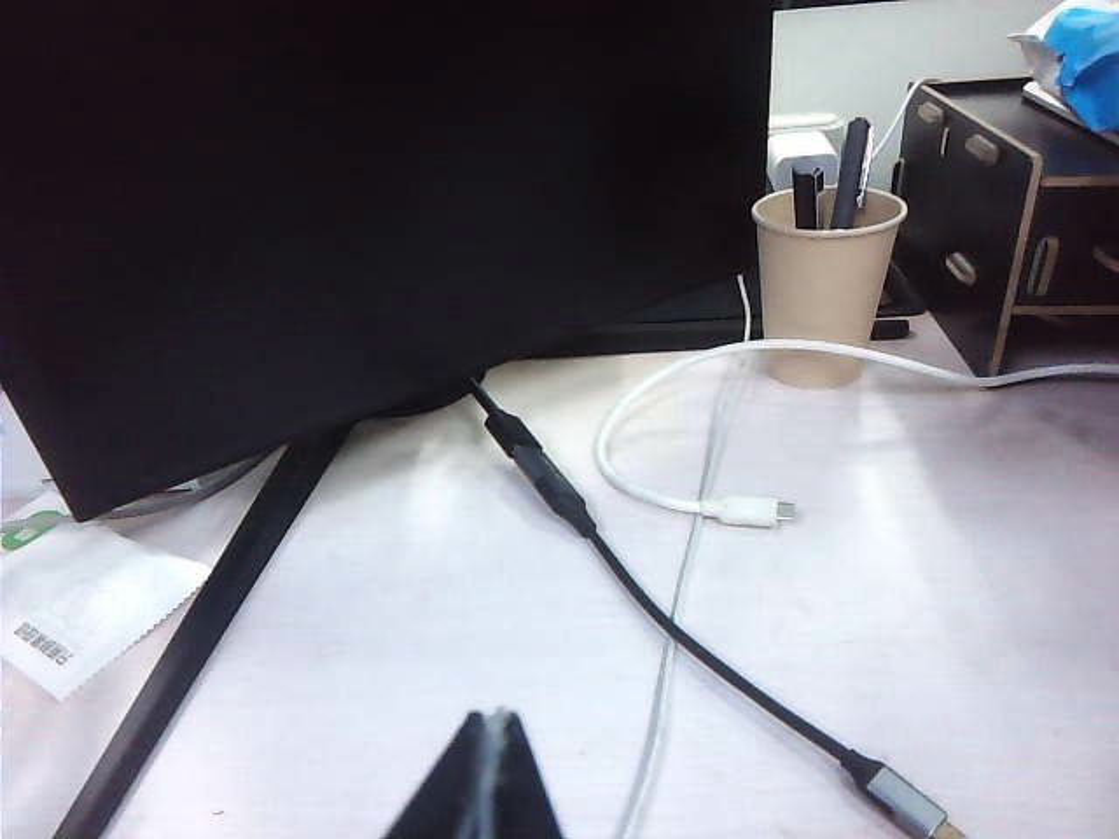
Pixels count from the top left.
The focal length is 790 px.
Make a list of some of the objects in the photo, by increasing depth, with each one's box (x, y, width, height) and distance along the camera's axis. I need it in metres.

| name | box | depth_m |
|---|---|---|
| black USB adapter cable | [470, 379, 493, 460] | 0.225 |
| black monitor | [0, 0, 771, 519] | 0.295 |
| white paper packet | [0, 491, 210, 210] | 0.342 |
| white USB cable | [594, 339, 525, 189] | 0.343 |
| black pen | [792, 164, 32, 65] | 0.369 |
| paper cup | [752, 189, 155, 199] | 0.404 |
| black pen | [831, 117, 40, 112] | 0.421 |
| white power adapter | [768, 131, 71, 60] | 0.536 |

